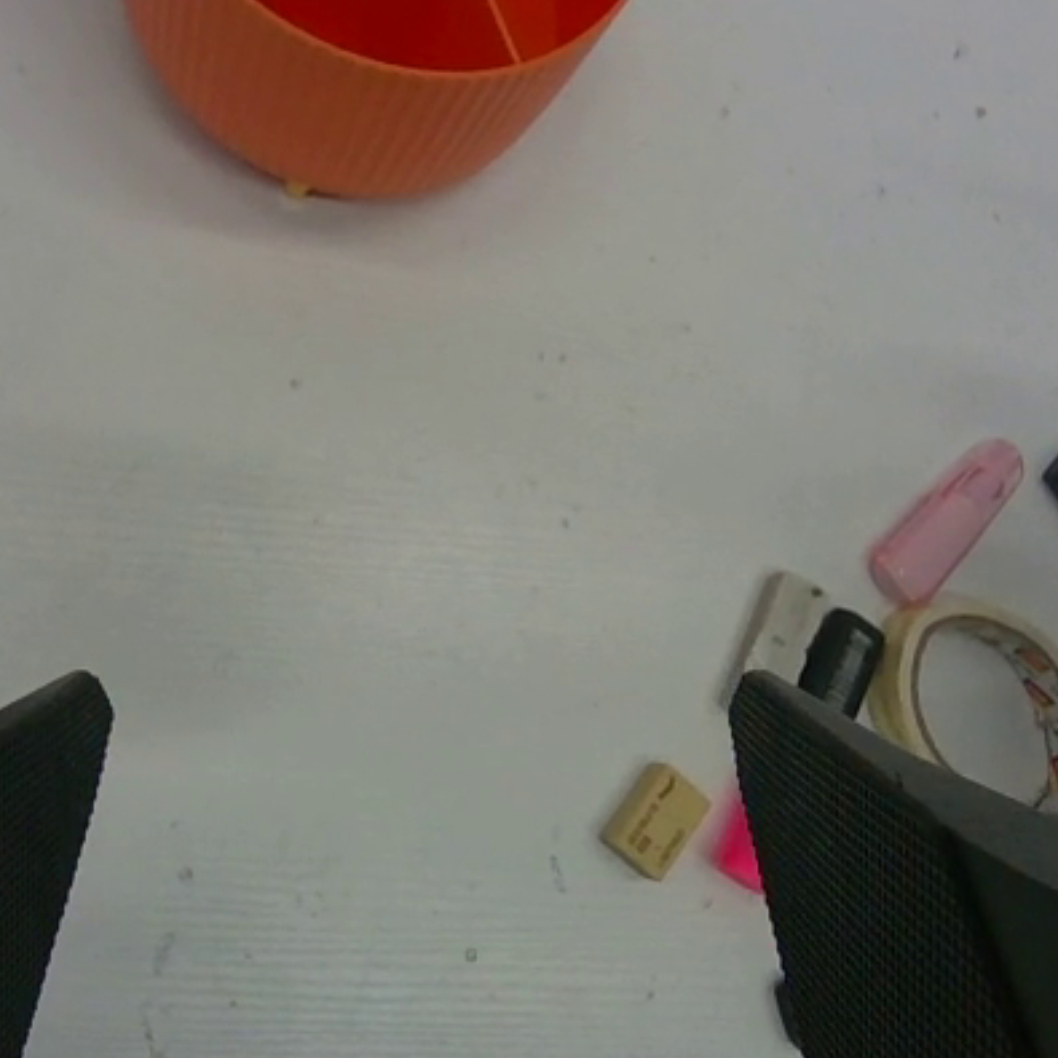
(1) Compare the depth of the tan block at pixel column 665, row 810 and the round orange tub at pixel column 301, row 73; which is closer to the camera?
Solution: the round orange tub
